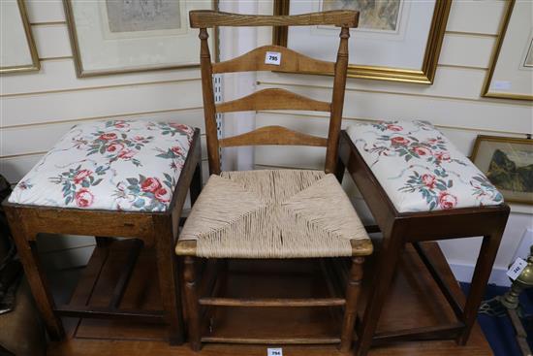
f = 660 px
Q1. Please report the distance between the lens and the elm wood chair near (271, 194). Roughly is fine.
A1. approx. 6 ft

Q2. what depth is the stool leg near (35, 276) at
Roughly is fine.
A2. approx. 5 ft

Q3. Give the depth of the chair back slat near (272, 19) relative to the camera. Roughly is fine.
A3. approx. 6 ft

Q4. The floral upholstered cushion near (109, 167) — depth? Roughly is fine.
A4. approx. 5 ft

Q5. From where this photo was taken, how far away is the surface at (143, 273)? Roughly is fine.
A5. approx. 7 ft

